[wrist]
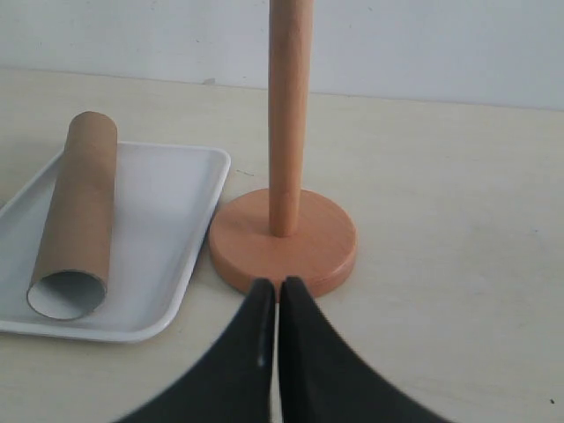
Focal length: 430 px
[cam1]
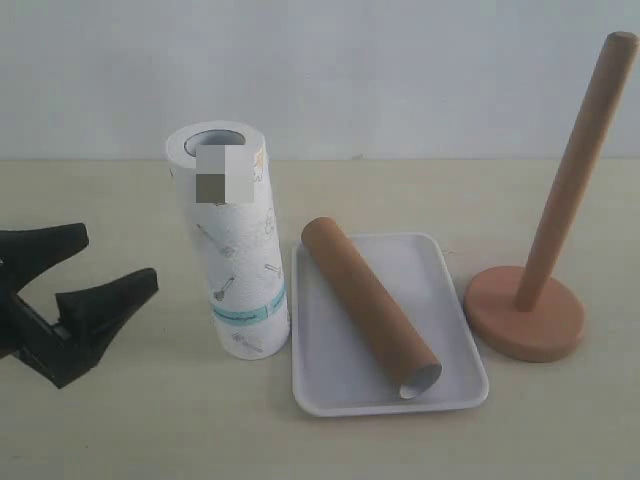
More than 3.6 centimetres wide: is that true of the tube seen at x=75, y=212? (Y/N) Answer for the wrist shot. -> Y
